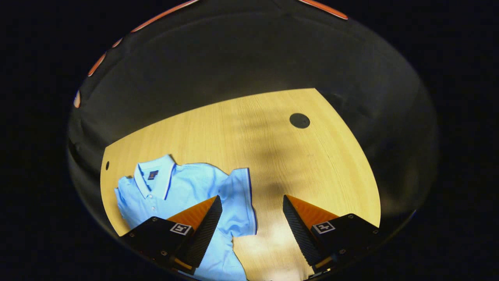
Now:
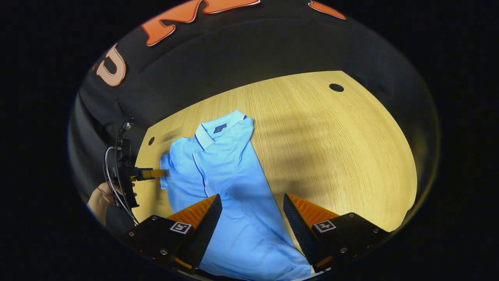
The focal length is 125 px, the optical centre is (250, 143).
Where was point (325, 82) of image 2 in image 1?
[286, 111]
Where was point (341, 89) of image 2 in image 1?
[306, 123]
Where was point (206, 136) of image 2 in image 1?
[142, 181]
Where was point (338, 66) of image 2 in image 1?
[311, 83]
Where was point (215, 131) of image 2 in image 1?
[149, 177]
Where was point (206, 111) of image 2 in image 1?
[146, 143]
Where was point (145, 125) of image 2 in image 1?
[102, 145]
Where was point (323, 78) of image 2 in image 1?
[285, 103]
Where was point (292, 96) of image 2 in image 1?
[233, 136]
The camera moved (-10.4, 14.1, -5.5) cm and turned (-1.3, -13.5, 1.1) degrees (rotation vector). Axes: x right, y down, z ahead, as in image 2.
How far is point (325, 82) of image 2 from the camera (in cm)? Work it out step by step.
In image 1: (286, 111)
Lens distortion: too large to triangulate
Estimated depth ≈ 33.9 cm
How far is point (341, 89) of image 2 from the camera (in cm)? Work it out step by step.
In image 1: (306, 123)
Lens distortion: too large to triangulate
Estimated depth ≈ 30.0 cm
